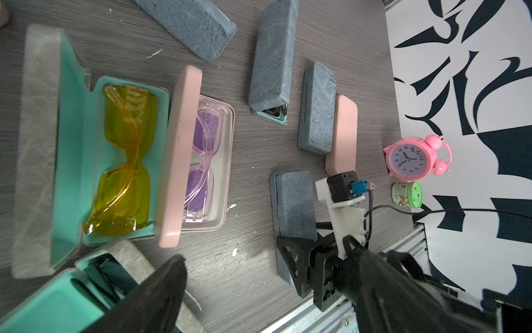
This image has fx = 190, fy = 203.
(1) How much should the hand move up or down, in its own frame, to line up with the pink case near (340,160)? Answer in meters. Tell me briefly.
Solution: Shift 0.081 m down.
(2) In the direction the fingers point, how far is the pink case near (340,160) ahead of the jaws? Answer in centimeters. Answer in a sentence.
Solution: To be level with the pink case near (340,160), the gripper must still advance 27.4 cm.
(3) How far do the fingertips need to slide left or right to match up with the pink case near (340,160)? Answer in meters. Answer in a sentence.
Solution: The side-to-side move that centers the gripper on the pink case near (340,160) is 0.143 m right.
